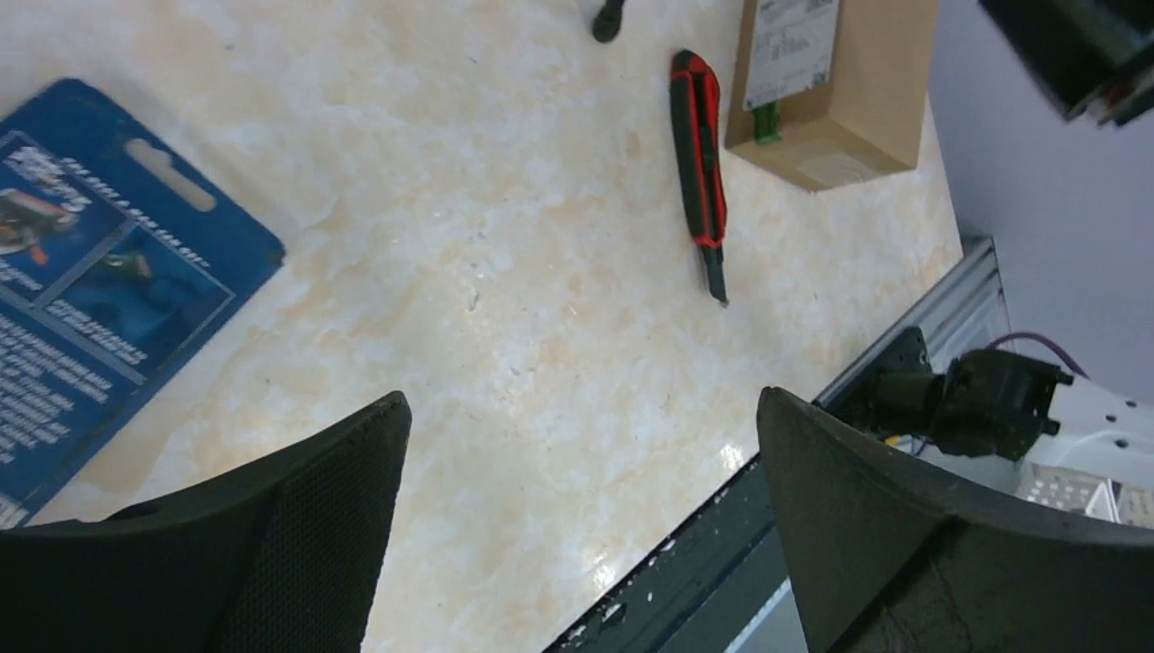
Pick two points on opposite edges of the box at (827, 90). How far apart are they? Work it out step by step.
Actual size ≈ 14.7 cm
Edge pixels: (735, 80), (924, 101)
Apparent size = √((924 - 735)² + (101 - 80)²) = 190 px
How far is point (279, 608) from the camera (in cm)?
8.3
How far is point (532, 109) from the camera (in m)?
0.378
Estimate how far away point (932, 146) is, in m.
0.662
